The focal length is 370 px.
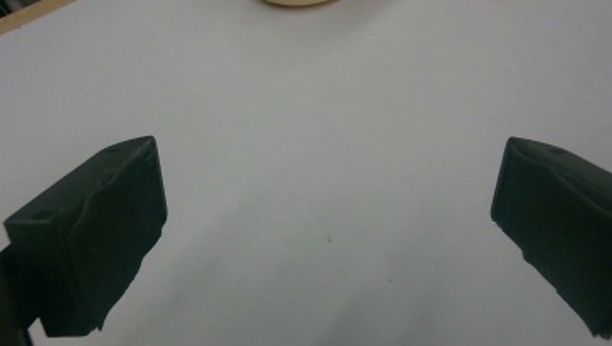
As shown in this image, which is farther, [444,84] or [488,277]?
[444,84]

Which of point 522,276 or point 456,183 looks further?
point 456,183

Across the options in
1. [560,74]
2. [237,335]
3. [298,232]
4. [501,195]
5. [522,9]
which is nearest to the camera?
[501,195]

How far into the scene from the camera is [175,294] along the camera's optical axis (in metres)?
0.159

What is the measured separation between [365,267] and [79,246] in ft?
0.391

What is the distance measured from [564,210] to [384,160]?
124mm

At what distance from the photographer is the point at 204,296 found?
15.7cm

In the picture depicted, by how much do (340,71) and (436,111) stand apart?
0.070 m

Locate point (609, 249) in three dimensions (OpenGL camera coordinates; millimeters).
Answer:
(53, -13, -63)

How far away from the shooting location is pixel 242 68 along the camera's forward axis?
26.0 centimetres

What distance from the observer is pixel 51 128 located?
0.238 metres

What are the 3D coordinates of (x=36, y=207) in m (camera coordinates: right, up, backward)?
(-0.047, -0.006, -0.063)

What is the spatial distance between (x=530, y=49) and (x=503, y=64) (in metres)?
0.026

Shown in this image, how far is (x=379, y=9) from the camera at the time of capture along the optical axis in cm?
29.3

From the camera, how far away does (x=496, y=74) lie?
22.9cm

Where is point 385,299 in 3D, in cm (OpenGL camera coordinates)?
(3.2, -5.2, -14.9)

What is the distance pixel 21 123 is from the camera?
245mm

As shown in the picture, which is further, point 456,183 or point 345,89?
point 345,89

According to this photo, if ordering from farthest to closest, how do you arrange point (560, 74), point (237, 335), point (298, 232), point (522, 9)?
point (522, 9), point (560, 74), point (298, 232), point (237, 335)

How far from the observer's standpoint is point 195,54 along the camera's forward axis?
27.8 cm

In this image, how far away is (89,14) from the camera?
1.118ft

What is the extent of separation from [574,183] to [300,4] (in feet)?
0.905

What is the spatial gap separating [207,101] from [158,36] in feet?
0.352
